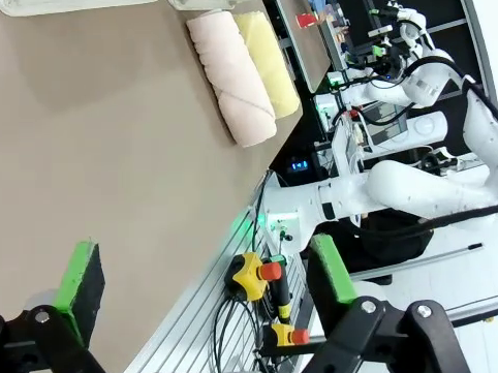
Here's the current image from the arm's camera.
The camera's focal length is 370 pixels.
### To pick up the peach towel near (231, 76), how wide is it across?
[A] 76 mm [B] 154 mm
[A]

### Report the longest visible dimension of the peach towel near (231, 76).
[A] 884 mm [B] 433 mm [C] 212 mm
[C]

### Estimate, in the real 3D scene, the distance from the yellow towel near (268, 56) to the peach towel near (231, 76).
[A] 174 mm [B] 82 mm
[A]

